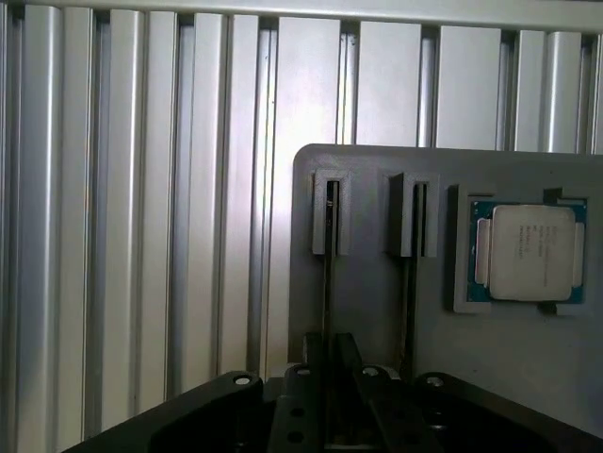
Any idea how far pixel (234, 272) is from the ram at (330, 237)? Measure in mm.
56
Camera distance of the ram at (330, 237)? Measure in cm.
15.3
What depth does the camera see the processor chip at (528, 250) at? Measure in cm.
16.2
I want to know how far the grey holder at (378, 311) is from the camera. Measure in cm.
17.5
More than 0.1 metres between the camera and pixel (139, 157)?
yes
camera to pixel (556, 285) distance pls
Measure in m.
0.163
